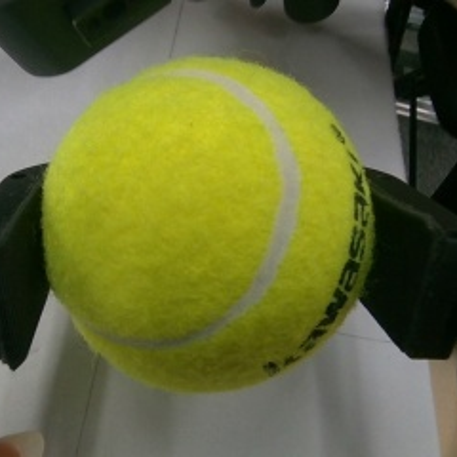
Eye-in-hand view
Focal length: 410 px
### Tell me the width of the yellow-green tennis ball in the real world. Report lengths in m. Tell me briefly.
About 0.063 metres across.

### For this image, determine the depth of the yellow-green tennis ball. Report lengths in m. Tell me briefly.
0.068 metres or so.

